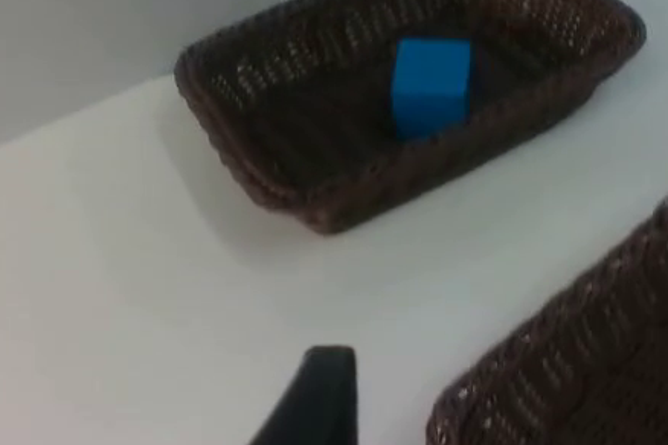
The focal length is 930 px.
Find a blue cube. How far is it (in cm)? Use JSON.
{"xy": [430, 75], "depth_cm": 61.9}
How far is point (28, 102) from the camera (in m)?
0.713
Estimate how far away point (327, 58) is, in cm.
71.0
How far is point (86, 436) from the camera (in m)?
0.538
